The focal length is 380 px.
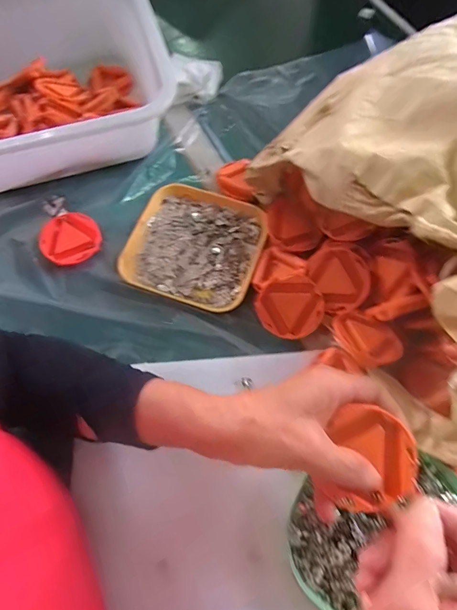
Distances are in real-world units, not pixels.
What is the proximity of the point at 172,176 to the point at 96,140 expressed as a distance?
0.103 metres

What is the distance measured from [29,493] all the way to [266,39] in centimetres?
100.7

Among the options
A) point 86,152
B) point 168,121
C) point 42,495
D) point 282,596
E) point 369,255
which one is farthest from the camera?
point 168,121

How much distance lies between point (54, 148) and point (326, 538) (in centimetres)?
45.3

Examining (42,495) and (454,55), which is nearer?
(42,495)

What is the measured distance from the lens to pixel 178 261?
441 millimetres

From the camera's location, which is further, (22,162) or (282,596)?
(22,162)

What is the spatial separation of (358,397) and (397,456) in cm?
4.3

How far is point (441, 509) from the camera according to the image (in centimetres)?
20.7

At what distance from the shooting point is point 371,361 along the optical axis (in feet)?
1.124

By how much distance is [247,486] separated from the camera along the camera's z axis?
0.328 meters

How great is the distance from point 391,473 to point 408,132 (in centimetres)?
24.7

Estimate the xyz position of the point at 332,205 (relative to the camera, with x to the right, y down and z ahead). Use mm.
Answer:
(88, -84, 323)

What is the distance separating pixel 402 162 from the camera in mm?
278

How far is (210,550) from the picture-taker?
0.316 metres

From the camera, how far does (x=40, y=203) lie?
1.569 feet

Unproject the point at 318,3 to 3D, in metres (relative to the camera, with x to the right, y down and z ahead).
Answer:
(0.199, -0.664, 0.847)

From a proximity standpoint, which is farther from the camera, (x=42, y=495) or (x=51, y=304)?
(x=51, y=304)

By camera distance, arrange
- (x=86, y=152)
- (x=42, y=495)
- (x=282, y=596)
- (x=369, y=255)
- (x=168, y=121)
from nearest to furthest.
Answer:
(x=42, y=495) → (x=282, y=596) → (x=369, y=255) → (x=86, y=152) → (x=168, y=121)

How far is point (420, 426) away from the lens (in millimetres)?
339

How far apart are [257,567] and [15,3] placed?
0.744 m

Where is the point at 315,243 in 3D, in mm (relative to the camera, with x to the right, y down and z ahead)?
(97, -68, 428)

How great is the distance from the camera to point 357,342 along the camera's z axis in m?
0.358
